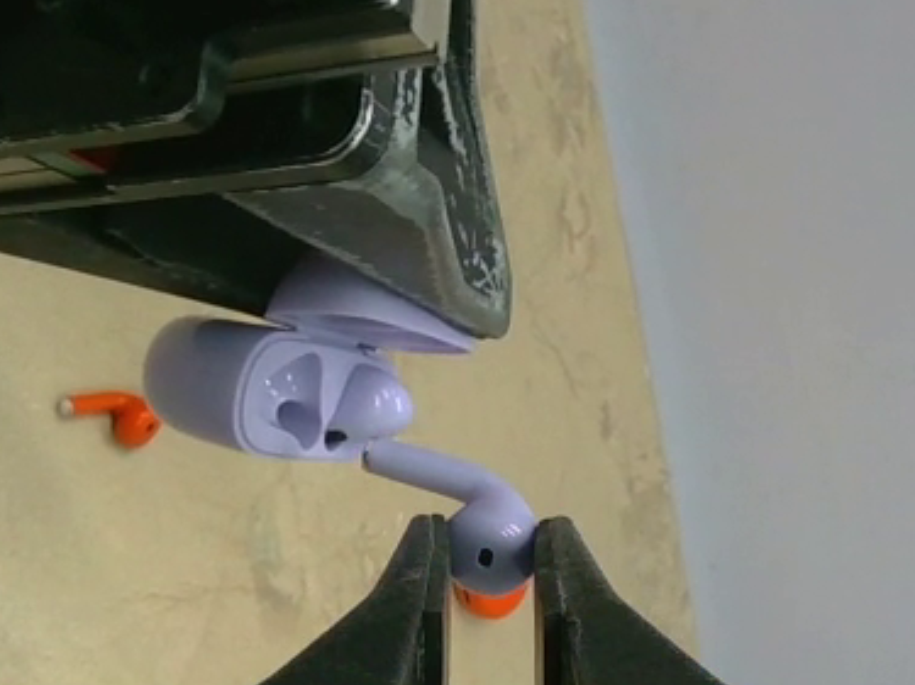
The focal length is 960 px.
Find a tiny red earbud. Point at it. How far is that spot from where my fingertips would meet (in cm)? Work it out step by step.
Where the fingertips would meet: at (494, 538), depth ~ 15.0 cm
Tiny red earbud: at (125, 410), depth ~ 30.7 cm
Forward = object depth - fingertip depth = 30.7 - 15.0 = 15.7 cm
Right of the fingertips ~ -12.0 cm
Down from the fingertips ~ -2.4 cm
Total distance = sqrt(forward**2 + right**2 + down**2) = sqrt(15.7**2 + (-12.0)**2 + (-2.4)**2) = 19.9 cm
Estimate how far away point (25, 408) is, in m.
0.29
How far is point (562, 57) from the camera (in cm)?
54.3
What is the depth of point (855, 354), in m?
0.61
